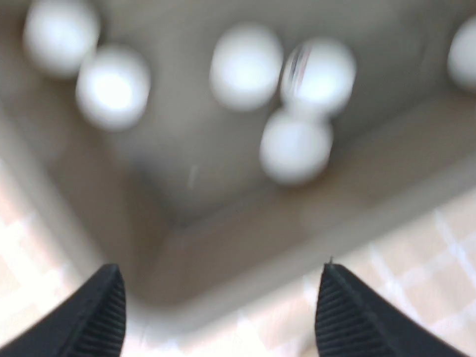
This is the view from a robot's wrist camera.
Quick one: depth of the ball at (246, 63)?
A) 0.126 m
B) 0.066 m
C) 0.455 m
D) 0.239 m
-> D)
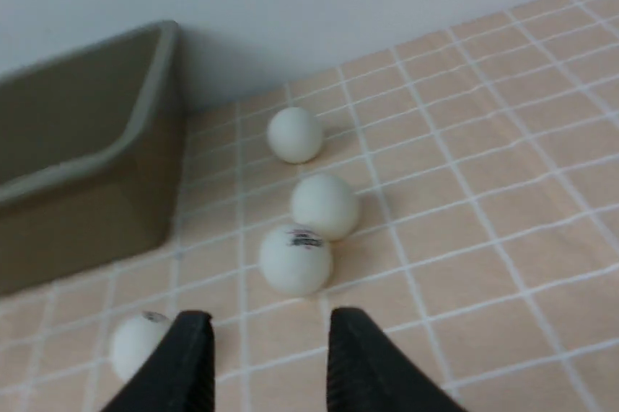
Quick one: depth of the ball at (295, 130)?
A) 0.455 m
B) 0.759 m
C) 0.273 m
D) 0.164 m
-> A)
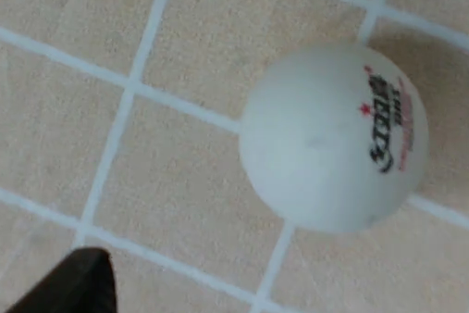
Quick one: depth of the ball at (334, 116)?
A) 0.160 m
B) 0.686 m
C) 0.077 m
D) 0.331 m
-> A)
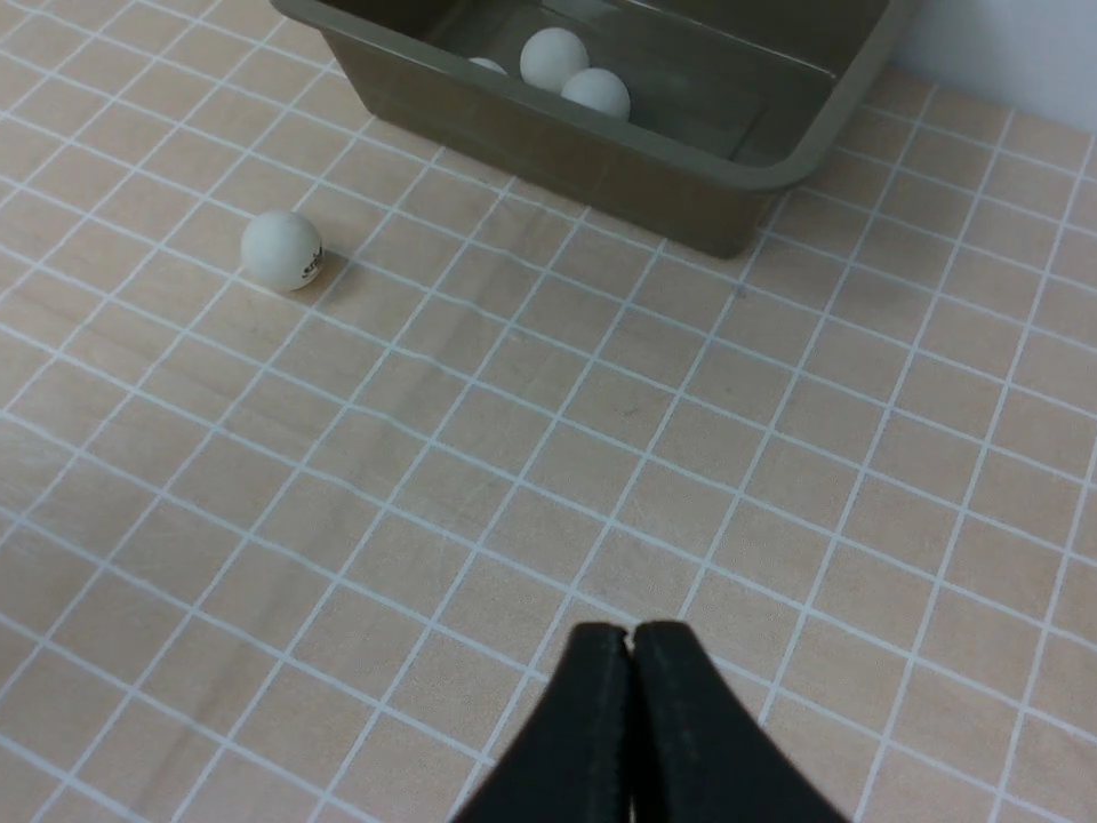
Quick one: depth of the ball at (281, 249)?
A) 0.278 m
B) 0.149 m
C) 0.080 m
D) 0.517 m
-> D)
